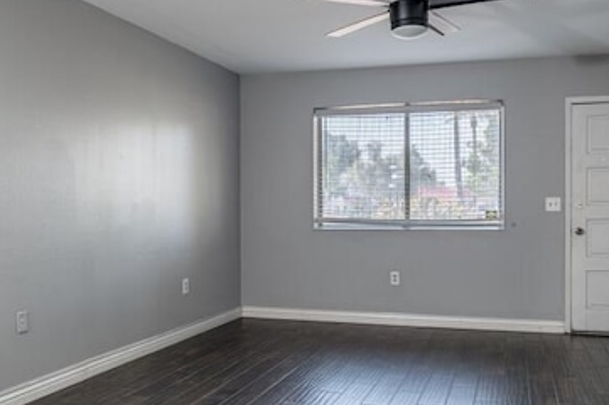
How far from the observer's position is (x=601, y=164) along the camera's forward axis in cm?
538

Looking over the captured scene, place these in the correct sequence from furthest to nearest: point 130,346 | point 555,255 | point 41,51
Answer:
point 555,255
point 130,346
point 41,51

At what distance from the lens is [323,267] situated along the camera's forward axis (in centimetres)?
614

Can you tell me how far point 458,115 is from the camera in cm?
576

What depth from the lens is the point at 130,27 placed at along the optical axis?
470cm

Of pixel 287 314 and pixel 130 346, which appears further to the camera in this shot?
pixel 287 314

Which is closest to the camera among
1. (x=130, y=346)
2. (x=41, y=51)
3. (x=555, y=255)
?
(x=41, y=51)

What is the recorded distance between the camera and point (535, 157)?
5.54 metres

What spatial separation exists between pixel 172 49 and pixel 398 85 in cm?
211

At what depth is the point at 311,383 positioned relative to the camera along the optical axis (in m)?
3.98

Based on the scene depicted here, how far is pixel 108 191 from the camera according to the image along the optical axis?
14.6 feet

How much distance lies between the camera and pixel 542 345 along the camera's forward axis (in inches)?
196

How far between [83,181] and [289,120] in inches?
101

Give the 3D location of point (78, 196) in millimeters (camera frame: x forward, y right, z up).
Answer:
(4139, -1461, 37)

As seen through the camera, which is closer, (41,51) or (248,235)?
(41,51)

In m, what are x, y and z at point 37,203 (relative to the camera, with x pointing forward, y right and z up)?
(3.80, -1.58, -0.01)

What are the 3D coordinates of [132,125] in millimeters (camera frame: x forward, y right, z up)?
(4711, -1267, 566)

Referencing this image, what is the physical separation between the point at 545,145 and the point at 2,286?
14.5ft

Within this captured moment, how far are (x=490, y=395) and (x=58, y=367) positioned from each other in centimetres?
265

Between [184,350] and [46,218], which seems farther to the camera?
[184,350]

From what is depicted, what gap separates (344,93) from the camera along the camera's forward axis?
6114 mm

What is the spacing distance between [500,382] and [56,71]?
341cm

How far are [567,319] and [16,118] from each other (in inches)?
181
